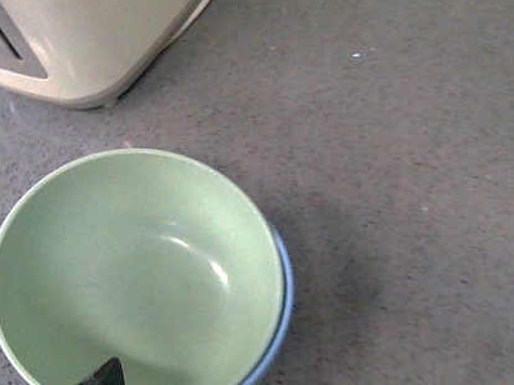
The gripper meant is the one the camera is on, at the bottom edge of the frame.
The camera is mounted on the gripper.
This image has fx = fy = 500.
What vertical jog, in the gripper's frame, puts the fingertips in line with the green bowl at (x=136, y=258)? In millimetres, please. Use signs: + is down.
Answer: 74
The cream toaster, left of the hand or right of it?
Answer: left
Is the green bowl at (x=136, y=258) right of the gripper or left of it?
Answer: left
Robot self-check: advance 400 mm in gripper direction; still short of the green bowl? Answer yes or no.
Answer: no
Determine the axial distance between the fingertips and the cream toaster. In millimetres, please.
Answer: 283
